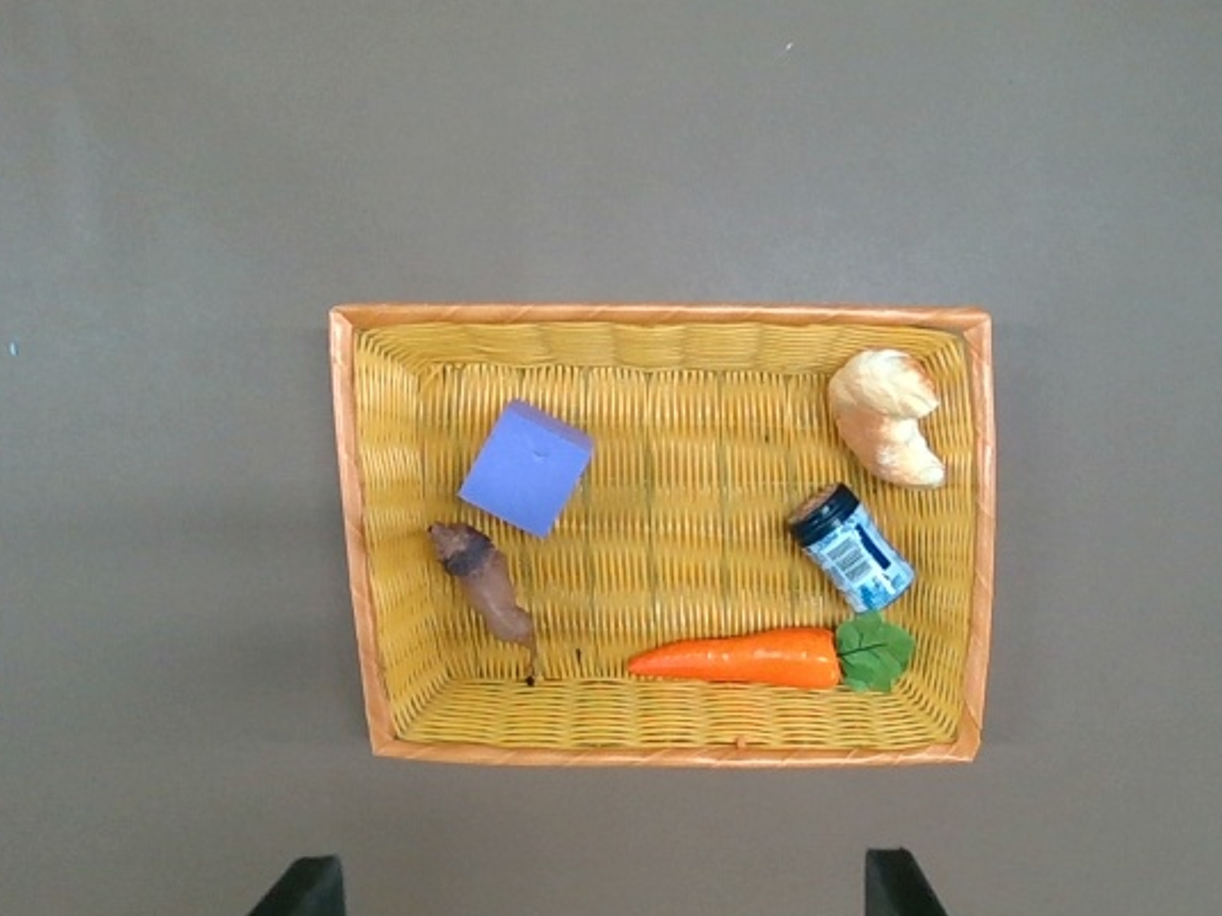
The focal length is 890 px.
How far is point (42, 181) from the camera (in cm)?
56.9
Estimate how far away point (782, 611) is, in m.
0.609
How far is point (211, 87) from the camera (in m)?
0.559
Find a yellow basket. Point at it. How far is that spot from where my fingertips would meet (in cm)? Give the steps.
Where the fingertips would meet: pixel (609, 864), depth ≈ 16.4 cm
Yellow basket: pixel (366, 542), depth ≈ 53.8 cm
Ahead = object depth − fingertip depth = 53.8 − 16.4 = 37.4 cm
Right of the fingertips ≈ -17.2 cm
Down from the fingertips ≈ -6.0 cm
Distance = √(ahead² + right² + down²) = √(37.4² + (-17.2)² + (-6.0)²) = 41.6 cm
